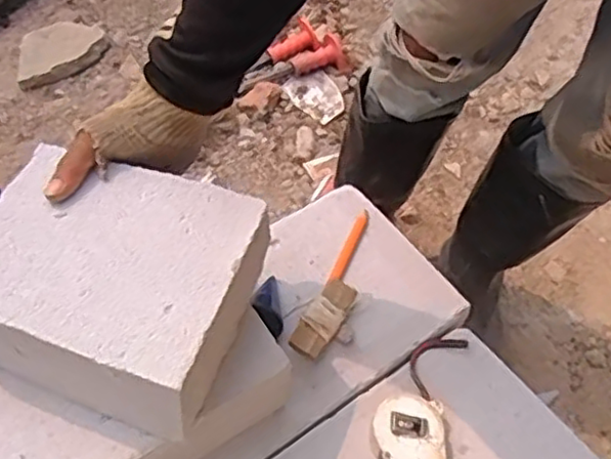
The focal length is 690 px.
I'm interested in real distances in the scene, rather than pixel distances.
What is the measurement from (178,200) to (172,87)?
0.09m

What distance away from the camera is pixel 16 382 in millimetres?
535

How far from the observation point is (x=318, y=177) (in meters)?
1.19

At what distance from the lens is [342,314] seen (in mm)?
702

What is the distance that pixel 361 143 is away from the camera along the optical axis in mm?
851

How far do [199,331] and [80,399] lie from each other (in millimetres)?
126

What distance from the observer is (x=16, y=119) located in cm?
115.6

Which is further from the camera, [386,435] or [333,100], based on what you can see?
[333,100]

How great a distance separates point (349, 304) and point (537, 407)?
19.8 cm

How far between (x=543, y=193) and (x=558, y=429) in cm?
27.1

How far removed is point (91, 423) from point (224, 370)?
113mm

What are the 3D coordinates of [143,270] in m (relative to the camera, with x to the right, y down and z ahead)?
(-0.120, 0.031, 0.508)

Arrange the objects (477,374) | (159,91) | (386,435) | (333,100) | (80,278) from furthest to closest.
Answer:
(333,100), (477,374), (386,435), (159,91), (80,278)

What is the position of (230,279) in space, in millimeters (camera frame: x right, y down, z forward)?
(-56, 36, 509)

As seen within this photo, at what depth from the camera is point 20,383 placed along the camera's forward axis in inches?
21.05

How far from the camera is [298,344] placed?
0.67 meters

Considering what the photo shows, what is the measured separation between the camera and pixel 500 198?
89.3cm

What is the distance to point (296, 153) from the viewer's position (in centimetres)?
122.0

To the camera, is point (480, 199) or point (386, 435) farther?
point (480, 199)

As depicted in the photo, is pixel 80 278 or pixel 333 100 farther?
pixel 333 100

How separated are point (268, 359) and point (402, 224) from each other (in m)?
0.62

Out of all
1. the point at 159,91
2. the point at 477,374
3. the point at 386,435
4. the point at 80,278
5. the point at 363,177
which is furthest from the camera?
the point at 363,177

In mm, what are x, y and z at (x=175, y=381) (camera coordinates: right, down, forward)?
(-87, 100, 461)
